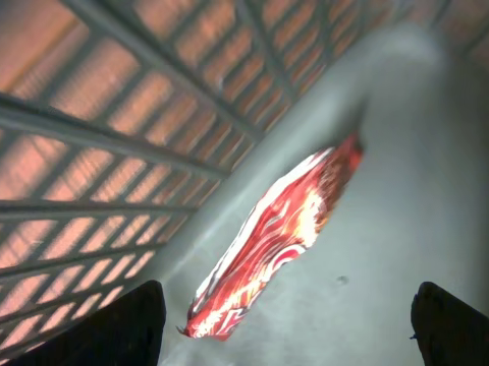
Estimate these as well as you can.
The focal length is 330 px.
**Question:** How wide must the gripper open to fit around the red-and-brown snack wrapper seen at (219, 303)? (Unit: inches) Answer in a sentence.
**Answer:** A grasp on the red-and-brown snack wrapper seen at (219, 303) requires a jaw opening of about 1.9 inches.

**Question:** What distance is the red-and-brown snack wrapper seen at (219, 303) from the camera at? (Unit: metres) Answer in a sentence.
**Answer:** The red-and-brown snack wrapper seen at (219, 303) lies at roughly 0.248 metres from the camera.

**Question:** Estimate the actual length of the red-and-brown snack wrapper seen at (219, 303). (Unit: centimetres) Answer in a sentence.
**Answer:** The longest measurement of the red-and-brown snack wrapper seen at (219, 303) is around 17.8 centimetres.

